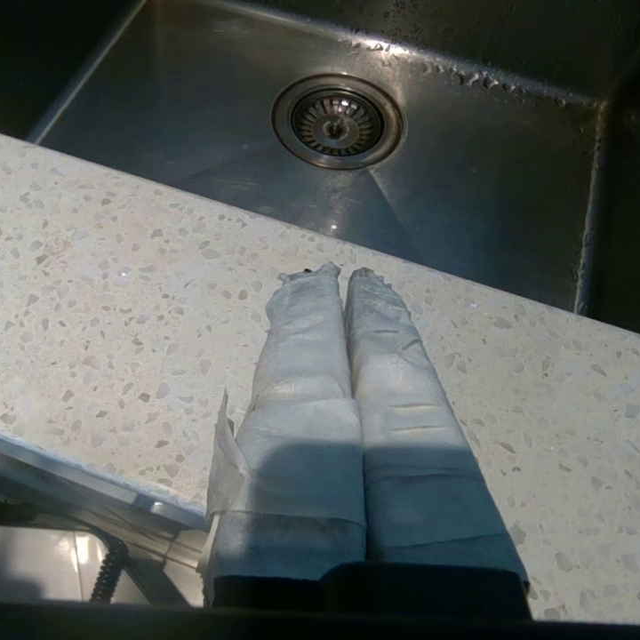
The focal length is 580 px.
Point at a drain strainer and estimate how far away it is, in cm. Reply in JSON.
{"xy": [338, 127], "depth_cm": 52.7}
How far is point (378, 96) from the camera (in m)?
0.542
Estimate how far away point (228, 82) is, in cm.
54.7
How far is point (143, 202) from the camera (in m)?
0.198
